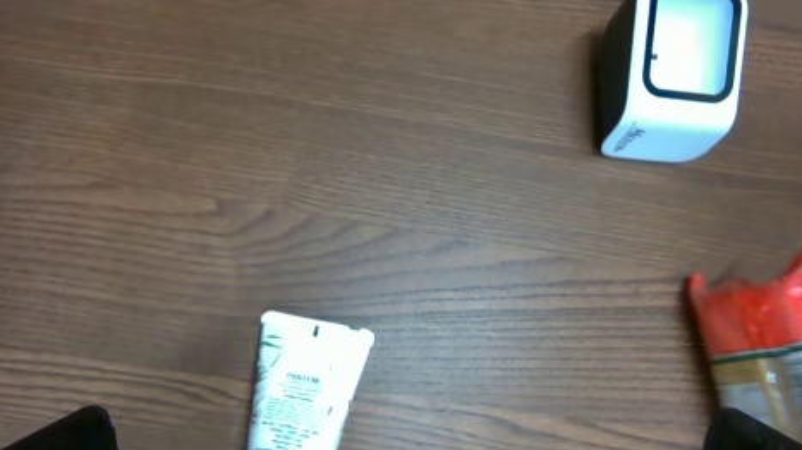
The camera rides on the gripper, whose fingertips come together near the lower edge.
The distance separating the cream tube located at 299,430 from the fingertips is 0.27 meters.
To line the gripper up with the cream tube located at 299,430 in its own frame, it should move 0.06 meters left and 0.19 meters down.
